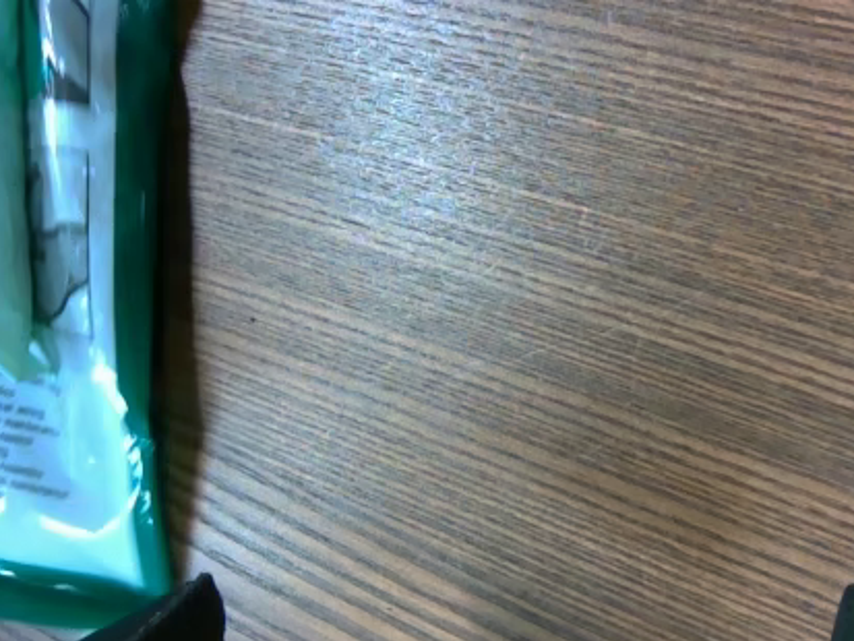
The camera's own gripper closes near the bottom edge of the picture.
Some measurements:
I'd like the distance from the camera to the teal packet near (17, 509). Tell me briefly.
Around 15.9 cm.

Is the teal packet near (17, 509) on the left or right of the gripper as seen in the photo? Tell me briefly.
Left!

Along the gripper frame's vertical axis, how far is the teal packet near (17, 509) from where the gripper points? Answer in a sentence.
Go 2.5 cm down.

